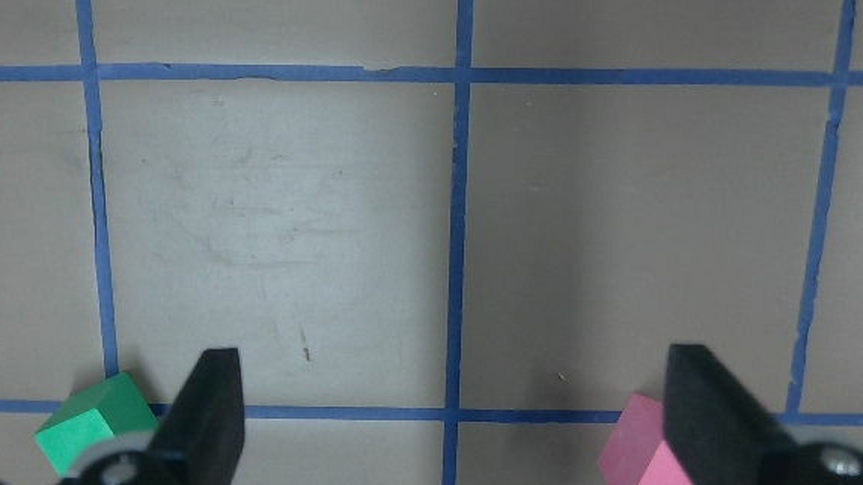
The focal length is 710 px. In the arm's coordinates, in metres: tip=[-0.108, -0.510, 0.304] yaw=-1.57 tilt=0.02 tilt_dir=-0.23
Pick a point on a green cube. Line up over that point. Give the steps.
Green cube: pixel (107, 410)
Spot straight below the gripper: (428, 160)
Error right in the image: about -0.211 m
Error up in the image: about -0.157 m
Image right, in the arm's axes = (cos(yaw), sin(yaw)) = (cos(-1.57), sin(-1.57)) = (0.001, -1.000)
Image up, in the arm's axes = (-sin(yaw), cos(yaw)) = (1.000, 0.001)
Move = error right * image right + error up * image up = -0.211 * (0.001, -1.000) + (-0.157) * (1.000, 0.001) = (-0.157, 0.211) m
New position = tip + move = (-0.108, -0.510) + (-0.157, 0.211) = (-0.265, -0.299) m
Distance to move = sqrt((-0.157)^2 + 0.211^2) = 0.263 m
Lined up before the move (within 0.02 m)? 0.263 >= 0.02, so no
